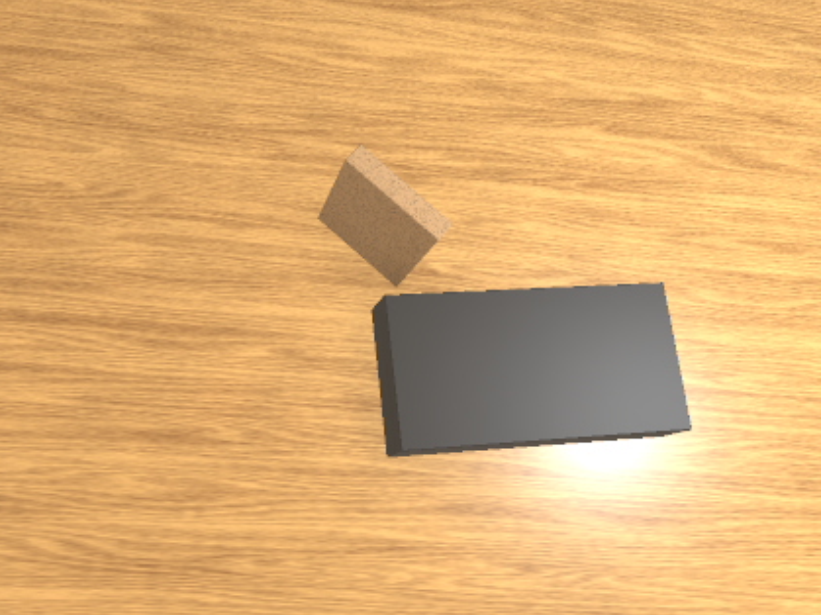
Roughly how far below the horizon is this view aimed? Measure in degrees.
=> 70 degrees.
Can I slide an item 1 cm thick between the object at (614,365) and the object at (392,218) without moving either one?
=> Yes.
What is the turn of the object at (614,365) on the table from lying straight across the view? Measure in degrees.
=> 7 degrees.
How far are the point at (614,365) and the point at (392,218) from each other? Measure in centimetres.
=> 24 cm.
